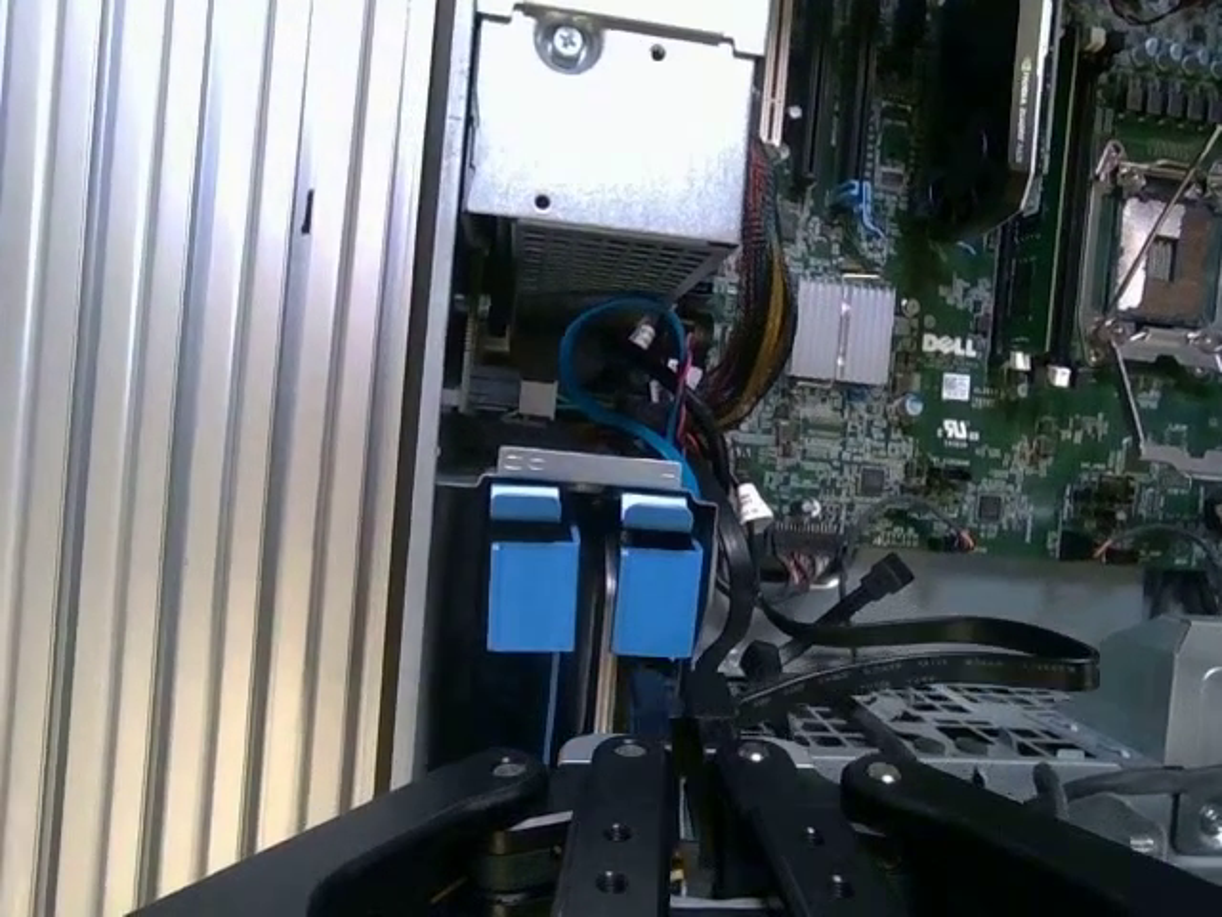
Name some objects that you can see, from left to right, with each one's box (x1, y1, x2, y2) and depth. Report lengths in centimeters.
- silver metal power supply: [466, 0, 769, 296]; 16.7 cm
- blue cable: [559, 296, 699, 495]; 24.0 cm
- black flat cable: [693, 462, 758, 674]; 21.8 cm
- multicolored wire bundle: [699, 141, 798, 430]; 24.9 cm
- green motherboard: [731, 2, 1222, 560]; 33.7 cm
- black flat cable: [758, 552, 915, 640]; 30.4 cm
- blue cable: [832, 180, 884, 239]; 30.9 cm
- black graphics card: [916, 0, 1060, 239]; 26.8 cm
- metal CPU socket: [1079, 147, 1222, 374]; 34.2 cm

